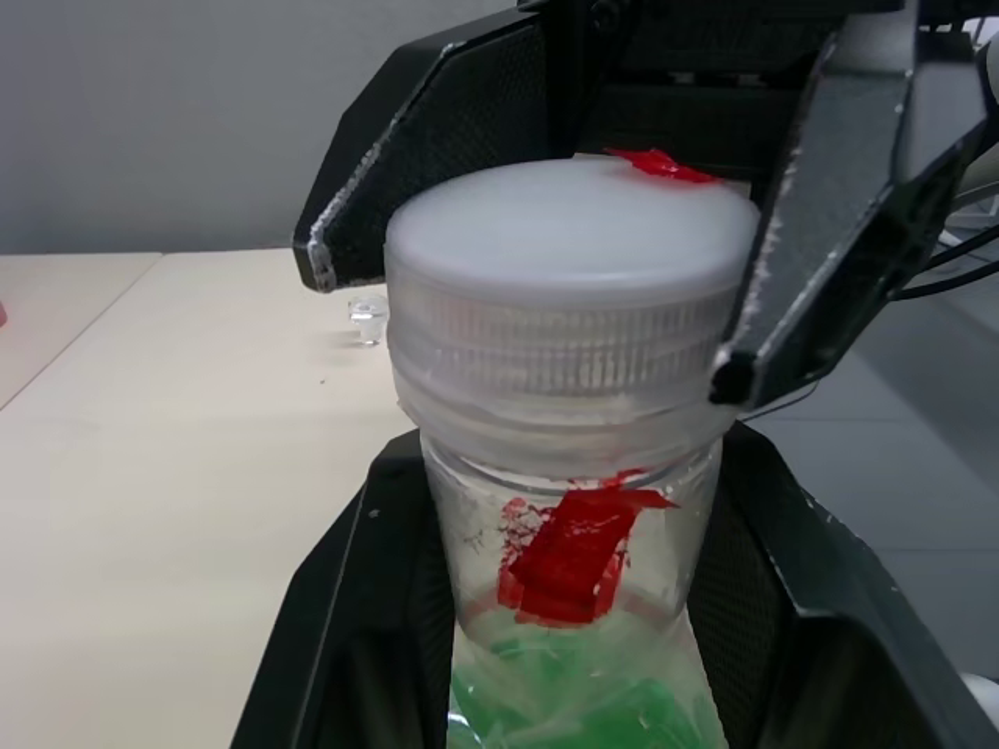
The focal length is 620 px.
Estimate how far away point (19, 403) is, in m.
0.382
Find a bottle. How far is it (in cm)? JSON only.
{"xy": [501, 375], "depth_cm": 5.3}
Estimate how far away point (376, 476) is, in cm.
7.2
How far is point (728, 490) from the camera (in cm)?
6.8
